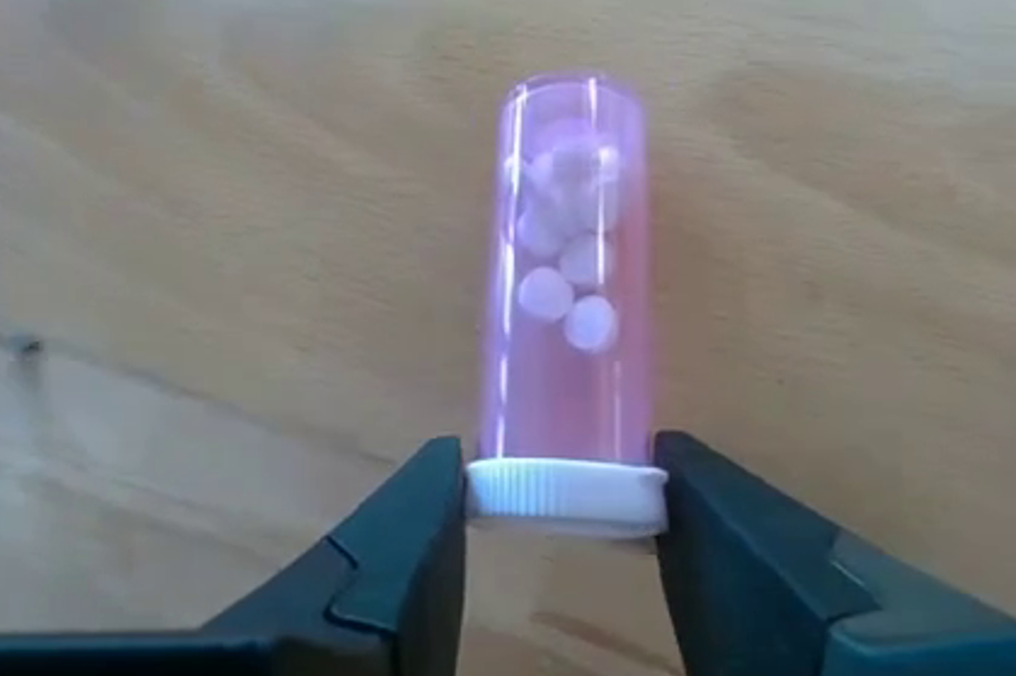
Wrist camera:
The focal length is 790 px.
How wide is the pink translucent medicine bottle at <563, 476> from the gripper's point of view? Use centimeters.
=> Around 2.3 cm
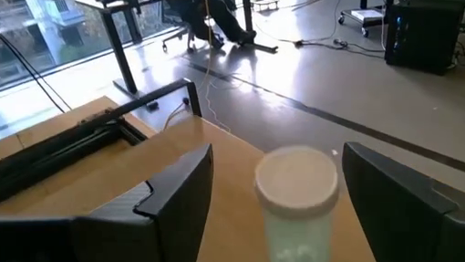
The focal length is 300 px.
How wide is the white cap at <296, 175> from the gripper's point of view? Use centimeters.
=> Around 2.5 cm
